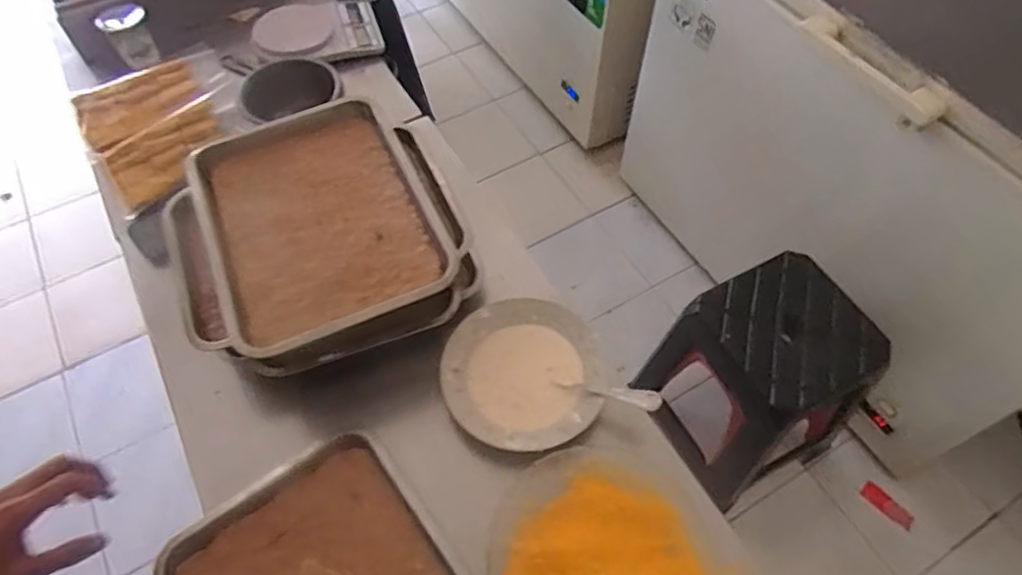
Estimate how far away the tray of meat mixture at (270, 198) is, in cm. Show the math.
Edge pixels: (201, 235), (466, 235)
Physical size ≈ 32.6 cm
Size in pixels = 466 - 201 = 265 px
Focal length ≈ 630 px
Distance from the camera = focal length · physical size / size in pixels = 630 · 32.6 / 265 = 77.5 cm
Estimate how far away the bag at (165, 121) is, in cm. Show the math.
Edge pixels: (81, 137), (241, 81)
Physical size ≈ 26.2 cm
Size in pixels = √((241 - 81)² + (137 - 81)²) = 170 px
Distance from the camera = focal length · physical size / size in pixels = 630 · 26.2 / 170 = 97.1 cm
